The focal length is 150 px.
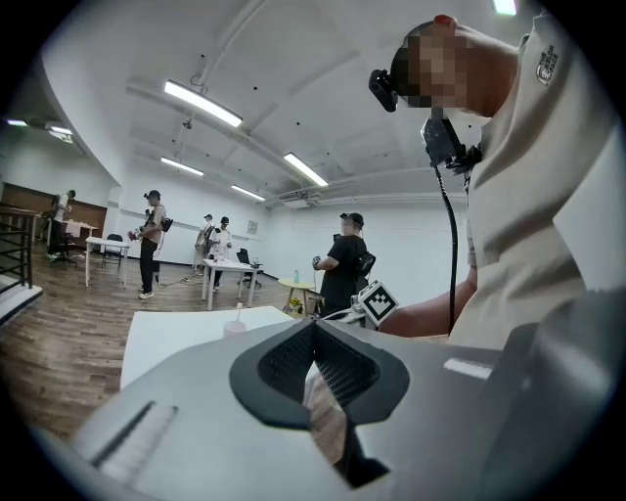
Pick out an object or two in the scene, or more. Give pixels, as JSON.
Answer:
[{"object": "cup", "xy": [235, 331]}]

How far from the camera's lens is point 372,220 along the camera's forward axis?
144.47 inches

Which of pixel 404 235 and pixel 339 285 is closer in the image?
pixel 339 285

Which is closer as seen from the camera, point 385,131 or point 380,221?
point 385,131

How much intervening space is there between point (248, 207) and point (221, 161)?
232.7 centimetres

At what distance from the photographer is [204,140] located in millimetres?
2643

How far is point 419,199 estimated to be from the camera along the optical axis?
255.3cm

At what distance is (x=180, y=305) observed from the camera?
1799 millimetres

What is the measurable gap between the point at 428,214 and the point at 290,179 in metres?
3.94

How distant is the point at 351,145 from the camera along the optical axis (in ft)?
9.14

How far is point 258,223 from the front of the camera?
614.7cm

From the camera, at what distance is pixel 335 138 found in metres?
2.67

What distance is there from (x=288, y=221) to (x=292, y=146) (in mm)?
2958

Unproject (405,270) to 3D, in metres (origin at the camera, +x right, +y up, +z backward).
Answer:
(2.121, -0.512, -3.023)

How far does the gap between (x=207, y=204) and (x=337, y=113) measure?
4.91 metres

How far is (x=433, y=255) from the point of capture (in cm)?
269.3

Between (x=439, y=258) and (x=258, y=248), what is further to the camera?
(x=258, y=248)

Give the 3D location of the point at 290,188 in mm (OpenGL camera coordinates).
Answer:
(-785, 2102, -4935)
